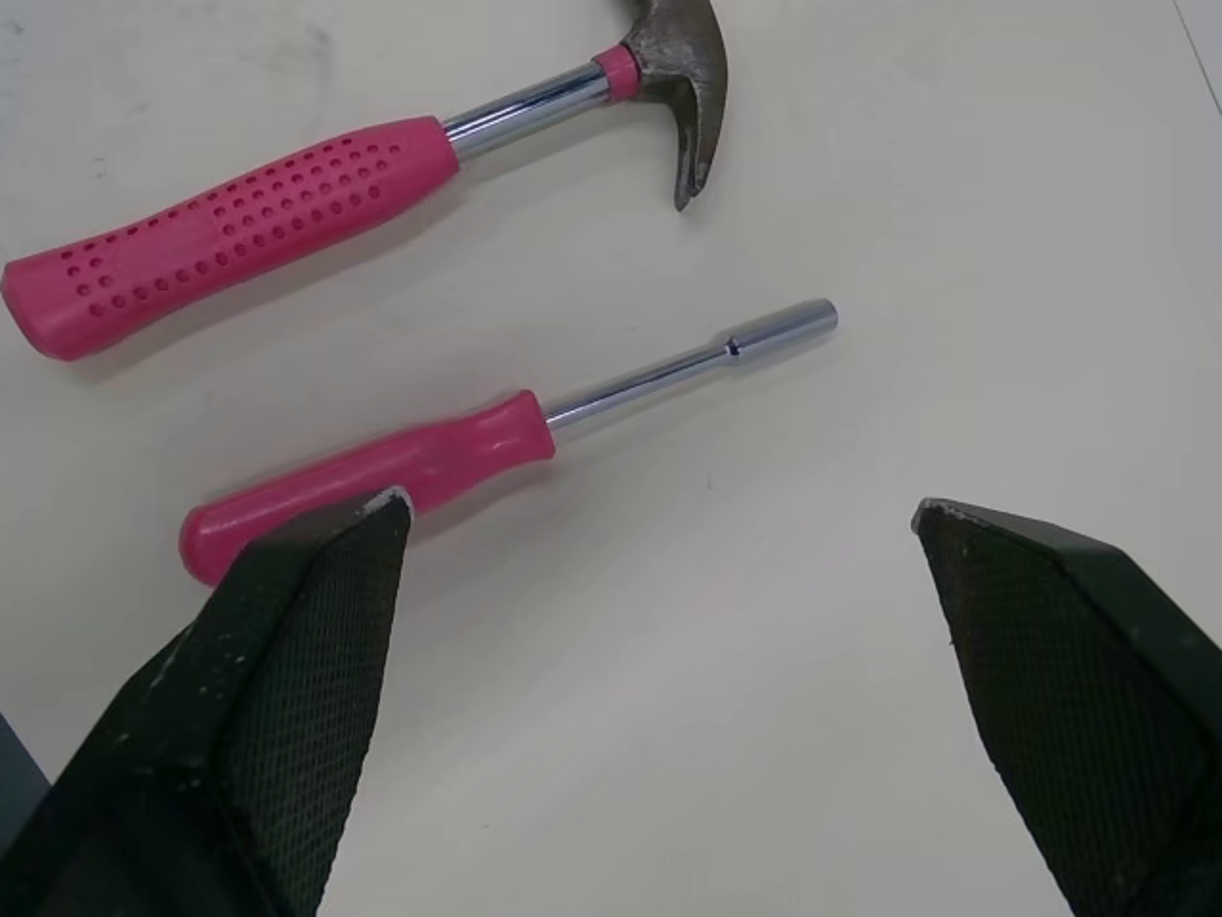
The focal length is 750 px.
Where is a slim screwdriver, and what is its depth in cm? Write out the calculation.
Pixel: (440, 459)
Endpoints: (179, 550), (829, 332)
Span in pixels = √((829 − 179)² + (550 − 332)²) = 686 px
Actual span ≈ 17.0 cm
Distance = focal length × actual span / span in pixels = 750 × 17.0 / 686 = 18.6 cm
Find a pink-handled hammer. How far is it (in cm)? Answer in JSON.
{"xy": [79, 297], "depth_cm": 15.6}
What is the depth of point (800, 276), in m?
0.206
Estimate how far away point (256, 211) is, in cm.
16.3
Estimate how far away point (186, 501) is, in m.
0.174
